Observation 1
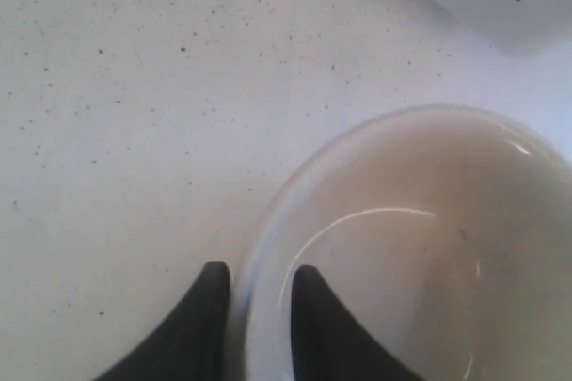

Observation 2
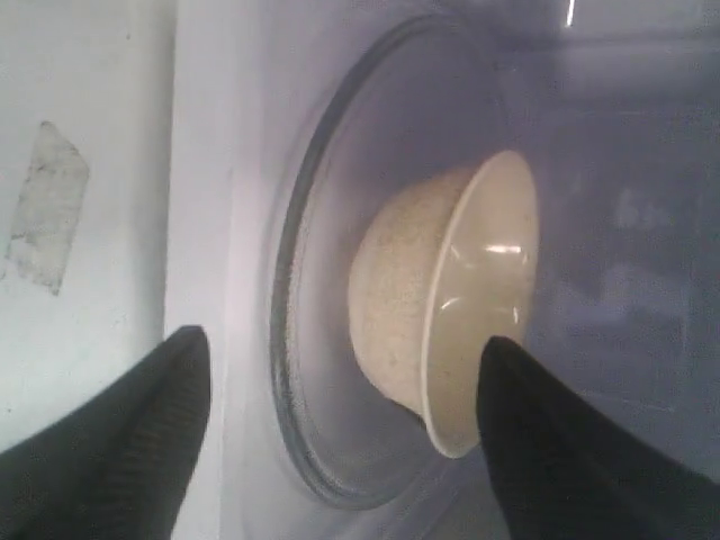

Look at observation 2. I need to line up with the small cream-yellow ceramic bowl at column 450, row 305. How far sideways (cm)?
About 4.5 cm to the right.
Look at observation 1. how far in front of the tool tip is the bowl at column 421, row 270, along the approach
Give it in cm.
Around 4.2 cm forward.
